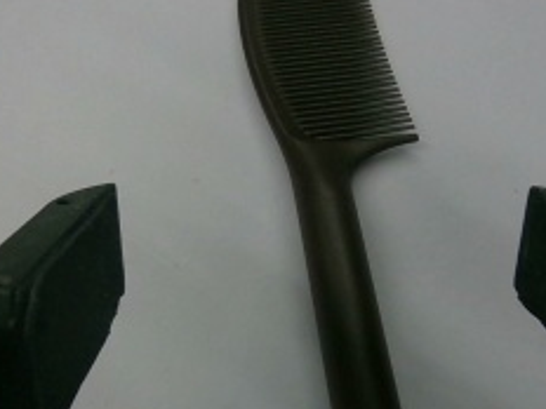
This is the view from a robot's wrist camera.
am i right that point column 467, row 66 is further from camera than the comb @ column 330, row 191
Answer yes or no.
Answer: yes
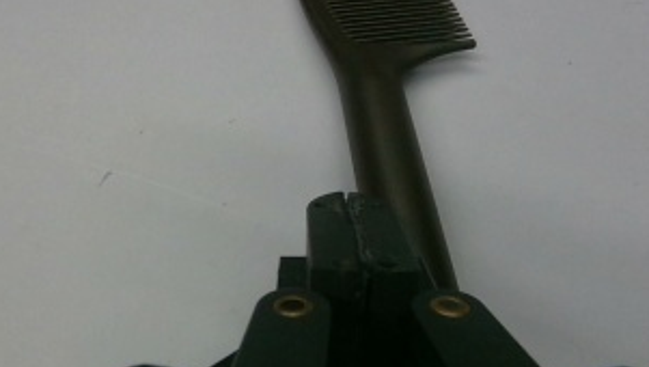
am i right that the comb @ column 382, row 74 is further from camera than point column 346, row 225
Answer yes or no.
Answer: yes
